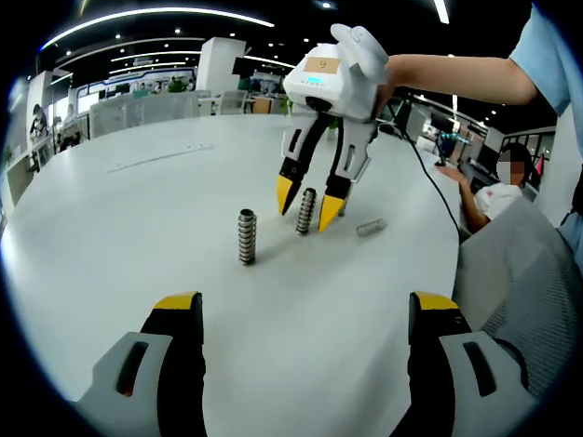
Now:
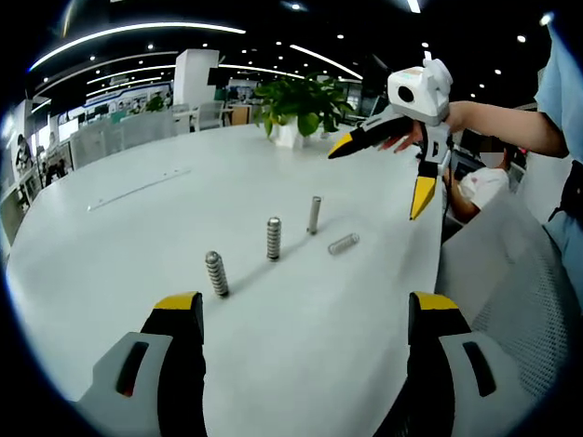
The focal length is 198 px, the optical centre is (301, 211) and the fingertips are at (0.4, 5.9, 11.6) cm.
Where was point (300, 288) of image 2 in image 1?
[328, 264]
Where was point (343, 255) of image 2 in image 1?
[370, 239]
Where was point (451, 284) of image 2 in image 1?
[467, 281]
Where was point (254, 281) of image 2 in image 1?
[281, 253]
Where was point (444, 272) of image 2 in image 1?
[462, 269]
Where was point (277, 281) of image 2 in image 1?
[304, 256]
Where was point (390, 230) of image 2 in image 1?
[415, 220]
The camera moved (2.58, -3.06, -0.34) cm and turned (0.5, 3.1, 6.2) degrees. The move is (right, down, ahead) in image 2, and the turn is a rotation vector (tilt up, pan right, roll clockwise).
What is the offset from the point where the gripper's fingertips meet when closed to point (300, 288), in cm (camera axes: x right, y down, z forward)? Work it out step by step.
Match in image 1: (328, 264)
Lens distortion: too large to triangulate
Depth by eye ≈ 20.8 cm
Right of the camera ≈ -0.1 cm
Down from the camera ≈ 8.7 cm
From the fingertips = (right, down, depth) - fingertips = (-0.1, 8.7, 20.8) - (0.4, 5.9, 11.6) = (-0.5, 2.8, 9.2) cm
Would the fingertips close on that exact spot? no
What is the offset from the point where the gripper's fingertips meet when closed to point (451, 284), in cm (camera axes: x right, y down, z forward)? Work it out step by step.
Match in image 1: (467, 281)
Lens distortion: too large to triangulate
Depth by eye ≈ 20.6 cm
Right of the camera ≈ 21.3 cm
Down from the camera ≈ 10.6 cm
From the fingertips = (right, down, depth) - fingertips = (21.3, 10.6, 20.6) - (0.4, 5.9, 11.6) = (20.9, 4.7, 9.0) cm
Would the fingertips close on that exact spot? no
